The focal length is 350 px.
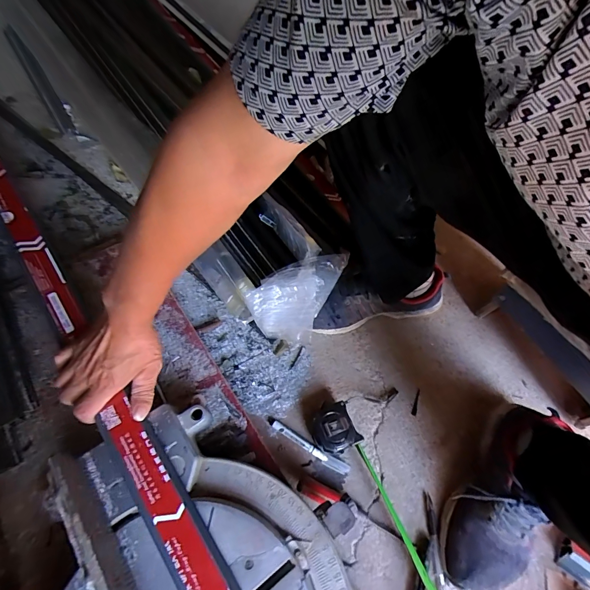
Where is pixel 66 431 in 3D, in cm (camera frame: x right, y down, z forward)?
(-32.5, 19.4, 49.9)

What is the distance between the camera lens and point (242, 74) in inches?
9.33

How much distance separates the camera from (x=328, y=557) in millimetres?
417

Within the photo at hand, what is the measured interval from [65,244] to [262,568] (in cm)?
61.7

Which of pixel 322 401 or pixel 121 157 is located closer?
pixel 322 401

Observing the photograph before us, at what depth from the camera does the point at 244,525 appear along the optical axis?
0.408 meters

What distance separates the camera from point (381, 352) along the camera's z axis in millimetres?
645

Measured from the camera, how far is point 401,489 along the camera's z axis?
21.20 inches

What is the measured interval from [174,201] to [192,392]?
336 millimetres

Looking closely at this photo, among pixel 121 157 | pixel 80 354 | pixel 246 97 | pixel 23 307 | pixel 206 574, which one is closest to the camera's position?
pixel 246 97

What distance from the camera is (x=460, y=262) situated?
787 mm

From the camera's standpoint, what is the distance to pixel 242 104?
9.57 inches

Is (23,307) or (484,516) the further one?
(23,307)

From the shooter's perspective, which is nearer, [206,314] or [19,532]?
[19,532]

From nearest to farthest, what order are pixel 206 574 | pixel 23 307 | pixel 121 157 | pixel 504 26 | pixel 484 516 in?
pixel 504 26 → pixel 206 574 → pixel 484 516 → pixel 23 307 → pixel 121 157

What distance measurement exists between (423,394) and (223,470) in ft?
1.187

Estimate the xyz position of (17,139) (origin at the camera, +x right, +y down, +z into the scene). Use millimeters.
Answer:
(-595, -335, 754)

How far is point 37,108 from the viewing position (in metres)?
0.814

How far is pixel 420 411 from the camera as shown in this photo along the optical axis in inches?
23.68

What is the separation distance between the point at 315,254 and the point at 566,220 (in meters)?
0.421

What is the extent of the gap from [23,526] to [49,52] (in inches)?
38.92

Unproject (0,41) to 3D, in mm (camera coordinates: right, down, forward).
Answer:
(-768, -660, 915)

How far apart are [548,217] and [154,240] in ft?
1.031
